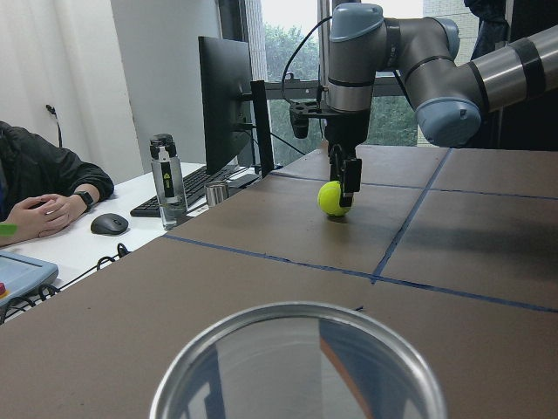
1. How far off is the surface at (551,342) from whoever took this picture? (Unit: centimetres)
41.3
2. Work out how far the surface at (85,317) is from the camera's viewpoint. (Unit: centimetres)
52.3
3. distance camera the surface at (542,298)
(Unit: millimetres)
485
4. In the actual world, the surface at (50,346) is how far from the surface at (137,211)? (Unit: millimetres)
719
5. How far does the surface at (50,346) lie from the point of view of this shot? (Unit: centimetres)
47.3
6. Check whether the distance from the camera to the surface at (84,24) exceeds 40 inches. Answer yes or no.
yes
